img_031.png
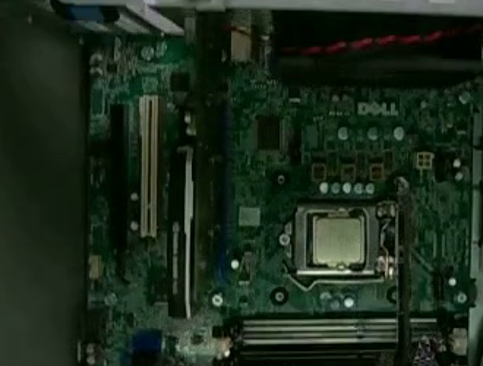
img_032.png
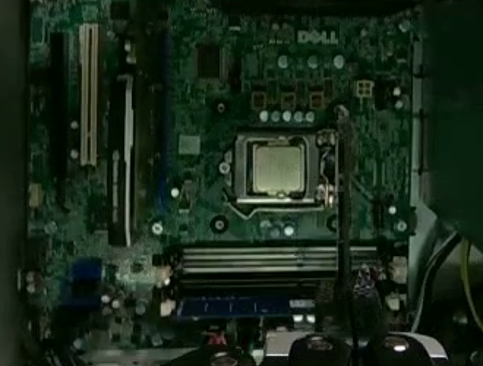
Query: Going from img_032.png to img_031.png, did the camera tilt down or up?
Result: up
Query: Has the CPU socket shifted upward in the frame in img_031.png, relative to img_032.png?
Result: no
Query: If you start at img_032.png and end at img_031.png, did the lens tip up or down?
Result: up
